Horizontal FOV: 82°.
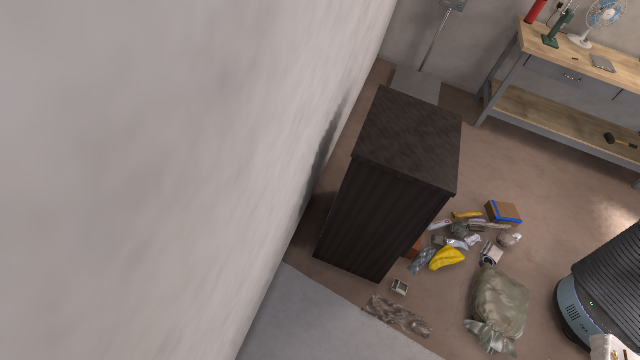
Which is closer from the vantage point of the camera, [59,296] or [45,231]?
[45,231]

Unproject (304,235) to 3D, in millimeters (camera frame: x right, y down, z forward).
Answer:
(-90, 321, 2131)

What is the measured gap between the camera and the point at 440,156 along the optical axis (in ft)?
5.10

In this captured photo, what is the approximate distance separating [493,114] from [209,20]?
331.2cm

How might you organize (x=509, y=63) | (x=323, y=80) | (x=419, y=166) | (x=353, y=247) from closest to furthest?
(x=323, y=80) < (x=419, y=166) < (x=353, y=247) < (x=509, y=63)

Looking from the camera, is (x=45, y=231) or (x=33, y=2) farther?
(x=45, y=231)

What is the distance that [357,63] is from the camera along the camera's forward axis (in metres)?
1.78

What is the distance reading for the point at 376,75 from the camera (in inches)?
138.16

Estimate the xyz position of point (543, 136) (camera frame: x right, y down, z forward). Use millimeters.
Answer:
(2096, -408, 3459)

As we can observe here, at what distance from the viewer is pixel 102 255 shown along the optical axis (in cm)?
26.5

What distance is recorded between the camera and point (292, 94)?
0.66 m

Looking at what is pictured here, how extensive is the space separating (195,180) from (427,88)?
10.936 ft

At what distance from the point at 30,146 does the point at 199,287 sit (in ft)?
1.42

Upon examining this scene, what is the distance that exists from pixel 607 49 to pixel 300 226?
9.709 ft

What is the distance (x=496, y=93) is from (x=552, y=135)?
24.69 inches

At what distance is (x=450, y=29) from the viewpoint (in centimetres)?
336.6

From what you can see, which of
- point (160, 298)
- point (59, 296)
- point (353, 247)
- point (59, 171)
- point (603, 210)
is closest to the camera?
point (59, 171)

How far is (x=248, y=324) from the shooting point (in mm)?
1605

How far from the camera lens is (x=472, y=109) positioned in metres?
3.49

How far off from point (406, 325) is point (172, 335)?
1.62 m

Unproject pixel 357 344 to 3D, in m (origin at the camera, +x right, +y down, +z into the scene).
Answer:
(0.181, 0.795, 1.782)

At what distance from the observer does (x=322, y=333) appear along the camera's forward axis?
1.78 m
